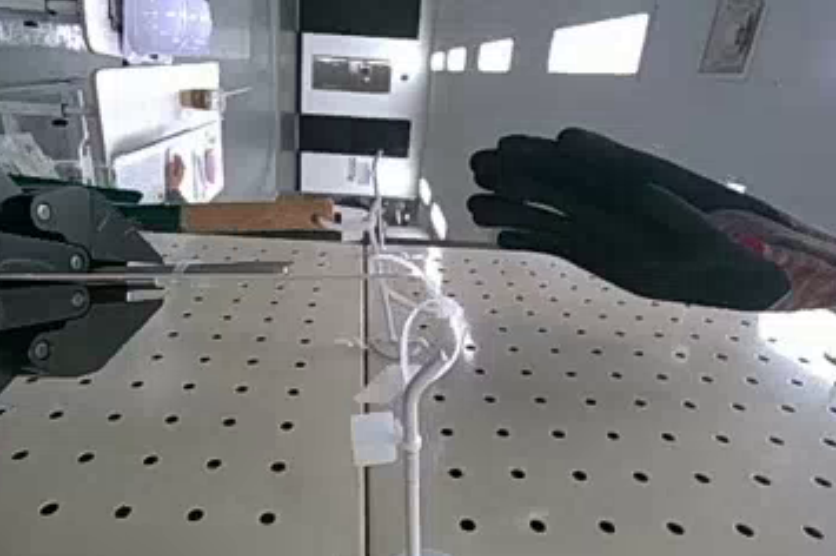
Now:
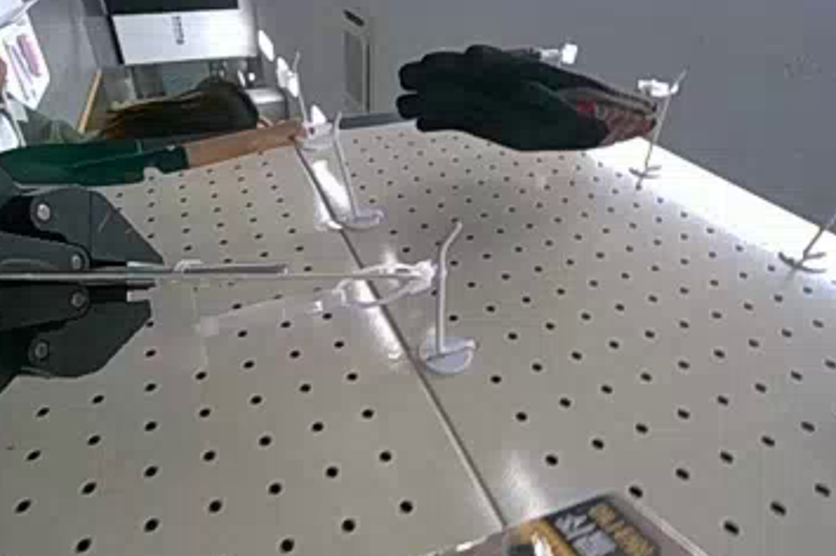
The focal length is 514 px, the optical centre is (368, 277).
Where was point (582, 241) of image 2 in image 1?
[730, 447]
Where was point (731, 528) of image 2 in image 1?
out of view
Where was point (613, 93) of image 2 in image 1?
[798, 228]
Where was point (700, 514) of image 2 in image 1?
out of view
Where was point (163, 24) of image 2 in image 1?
[340, 163]
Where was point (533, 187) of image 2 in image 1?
[657, 351]
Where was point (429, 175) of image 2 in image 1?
[512, 311]
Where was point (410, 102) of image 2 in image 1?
[483, 203]
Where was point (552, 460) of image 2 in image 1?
out of view
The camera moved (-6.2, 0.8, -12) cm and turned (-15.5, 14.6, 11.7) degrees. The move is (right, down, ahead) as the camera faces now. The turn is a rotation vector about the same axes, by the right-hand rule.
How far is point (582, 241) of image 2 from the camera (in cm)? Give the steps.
In image 1: (730, 447)
Lens distortion: small
Corrected for the turn = (730, 447) rotated by (15.5, -14.6, -11.7) degrees = (562, 239)
Shift in x = 562 − 582 = -20 px
Pixels from centre = 562 − 368 = 194 px
Depth = (focal length × move right − pixels from centre × move ahead) / shift = (514 × (-6.2) − 194 × (-12)) / (-20) = (-3186.8 − (-2328)) / (-20) = -858.8 / (-20) = 42.9 cm
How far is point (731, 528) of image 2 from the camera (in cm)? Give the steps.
In image 1: out of view, so can't triangulate
Estimated depth ≈ 23.6 cm
